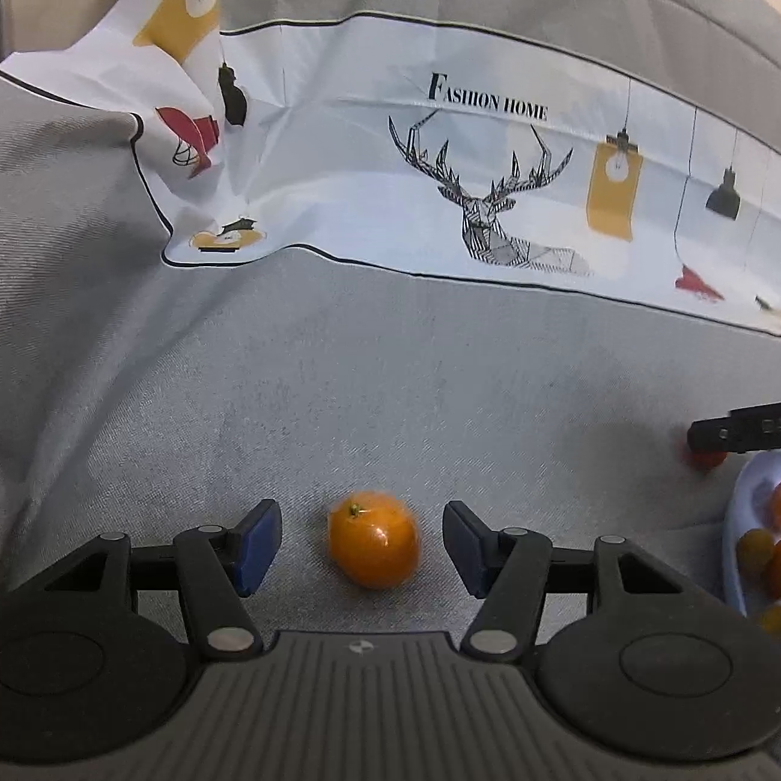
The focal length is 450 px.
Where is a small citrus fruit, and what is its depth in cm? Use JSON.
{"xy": [374, 540], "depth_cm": 14.3}
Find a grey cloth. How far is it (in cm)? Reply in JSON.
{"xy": [377, 384], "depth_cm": 24.6}
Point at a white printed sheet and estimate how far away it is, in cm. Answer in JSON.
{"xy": [437, 179], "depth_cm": 40.3}
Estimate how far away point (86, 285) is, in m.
0.196
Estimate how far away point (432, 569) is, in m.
0.179
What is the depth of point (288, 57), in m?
0.318
